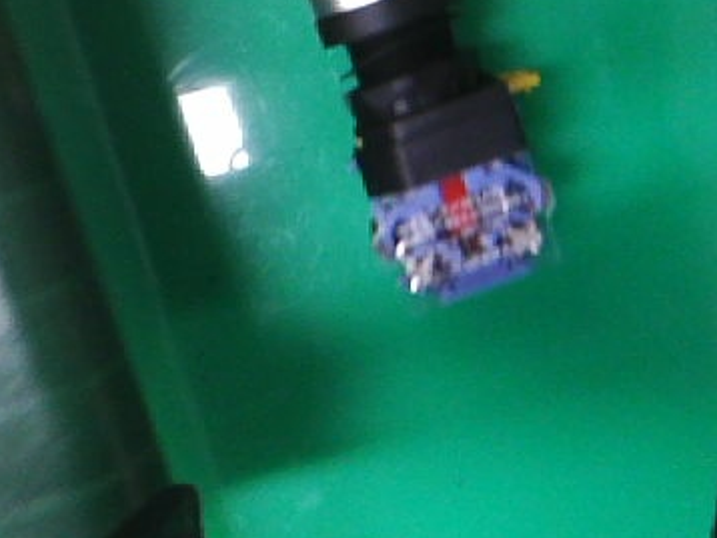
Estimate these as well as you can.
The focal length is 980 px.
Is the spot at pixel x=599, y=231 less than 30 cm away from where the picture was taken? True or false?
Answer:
True.
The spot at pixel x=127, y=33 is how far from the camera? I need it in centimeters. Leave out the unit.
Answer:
21.1
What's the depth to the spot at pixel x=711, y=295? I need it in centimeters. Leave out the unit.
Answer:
22.0
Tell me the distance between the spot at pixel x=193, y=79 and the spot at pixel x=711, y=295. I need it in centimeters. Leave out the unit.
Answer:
12.4
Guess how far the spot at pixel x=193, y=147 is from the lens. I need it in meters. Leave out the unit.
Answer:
0.215
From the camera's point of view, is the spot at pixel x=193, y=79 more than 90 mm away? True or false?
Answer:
True.
